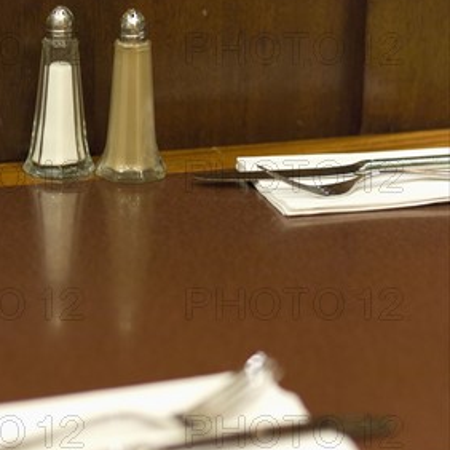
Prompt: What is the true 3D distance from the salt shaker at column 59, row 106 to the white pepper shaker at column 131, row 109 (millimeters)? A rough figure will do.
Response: 41

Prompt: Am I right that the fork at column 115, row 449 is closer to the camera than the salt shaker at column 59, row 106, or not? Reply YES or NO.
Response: YES.

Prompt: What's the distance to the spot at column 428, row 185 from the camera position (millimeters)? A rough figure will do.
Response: 1200

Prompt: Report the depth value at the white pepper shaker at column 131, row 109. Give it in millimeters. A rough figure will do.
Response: 1192

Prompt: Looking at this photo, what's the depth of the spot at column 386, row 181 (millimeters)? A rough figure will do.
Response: 1207

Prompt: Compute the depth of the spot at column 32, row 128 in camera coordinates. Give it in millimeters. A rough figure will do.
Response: 1227

